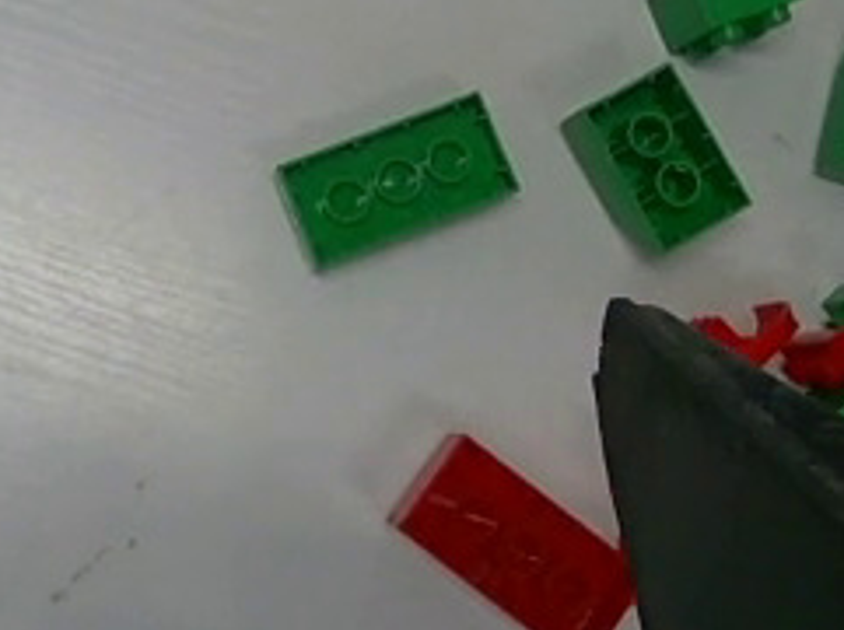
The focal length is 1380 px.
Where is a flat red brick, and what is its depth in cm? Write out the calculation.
Pixel: (509, 547)
Edge pixels: (420, 477), (617, 622)
Size in the image = √((617 − 420)² + (622 − 477)²) = 245 px
True size ≈ 6.7 cm
Depth = focal length × true size ÷ size in the image = 1380 × 6.7 ÷ 245 = 37.7 cm
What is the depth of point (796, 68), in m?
0.42
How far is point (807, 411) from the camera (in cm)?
10.8
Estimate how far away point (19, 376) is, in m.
0.38
